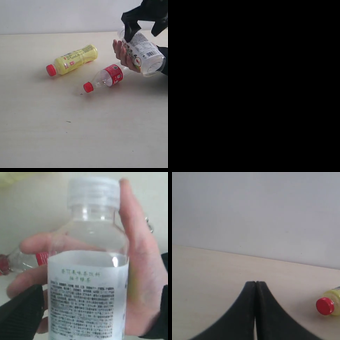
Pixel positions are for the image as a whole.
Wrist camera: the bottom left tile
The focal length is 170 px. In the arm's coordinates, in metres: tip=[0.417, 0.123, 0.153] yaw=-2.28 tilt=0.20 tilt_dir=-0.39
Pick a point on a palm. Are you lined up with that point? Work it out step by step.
Palm: at (145, 274)
Going straight down, the gripper lands at: (104, 297)
Offset right in the image: about 0.032 m
Offset up in the image: about 0.010 m
Image right, in the arm's axes = (cos(yaw), sin(yaw)) = (cos(-2.28), sin(-2.28)) = (-0.651, -0.759)
Image up, in the arm's axes = (-sin(yaw), cos(yaw)) = (0.759, -0.651)
Move = offset right * image right + offset up * image up = 0.032 * (-0.651, -0.759) + 0.010 * (0.759, -0.651) = (-0.013, -0.031) m
New position = tip + move = (0.417, 0.123) + (-0.013, -0.031) = (0.404, 0.092) m
Distance to move = sqrt((-0.013)^2 + (-0.031)^2) = 0.034 m
Lined up (within 0.02 m)? 0.034 >= 0.02, so no
